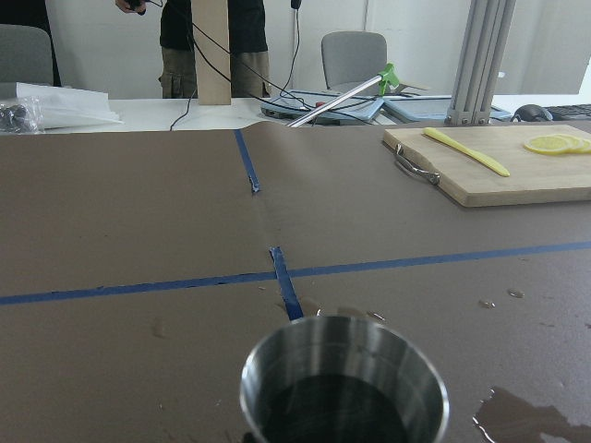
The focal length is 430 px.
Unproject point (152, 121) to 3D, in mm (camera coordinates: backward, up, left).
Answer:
(-1077, 257, 359)

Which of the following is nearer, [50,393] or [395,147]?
[50,393]

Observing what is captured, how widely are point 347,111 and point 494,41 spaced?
1.530ft

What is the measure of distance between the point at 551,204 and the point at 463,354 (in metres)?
0.29

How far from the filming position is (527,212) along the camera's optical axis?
0.45 meters

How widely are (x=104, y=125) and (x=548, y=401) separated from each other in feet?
3.41

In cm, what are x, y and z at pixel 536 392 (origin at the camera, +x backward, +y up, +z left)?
(-24.6, -9.7, -13.8)

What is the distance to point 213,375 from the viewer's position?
9.86 inches

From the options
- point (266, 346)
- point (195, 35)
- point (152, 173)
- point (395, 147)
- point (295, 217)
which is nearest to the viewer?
point (266, 346)

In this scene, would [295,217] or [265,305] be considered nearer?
[265,305]

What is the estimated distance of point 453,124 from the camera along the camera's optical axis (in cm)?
72.8

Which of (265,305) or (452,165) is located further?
(452,165)

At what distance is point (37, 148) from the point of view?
22.51 inches

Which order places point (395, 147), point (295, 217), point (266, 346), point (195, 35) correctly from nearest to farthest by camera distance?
point (266, 346), point (295, 217), point (395, 147), point (195, 35)

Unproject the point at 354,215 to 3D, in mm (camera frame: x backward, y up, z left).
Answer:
(-432, 9, -59)

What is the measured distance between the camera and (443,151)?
56.4 cm

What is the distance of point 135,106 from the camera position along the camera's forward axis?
47.20 inches

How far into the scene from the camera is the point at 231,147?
0.60m

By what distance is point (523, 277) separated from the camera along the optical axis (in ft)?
1.14

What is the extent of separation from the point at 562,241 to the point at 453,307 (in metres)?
0.17

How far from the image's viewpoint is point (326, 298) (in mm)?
316

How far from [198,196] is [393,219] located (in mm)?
207

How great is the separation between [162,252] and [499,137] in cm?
51.0
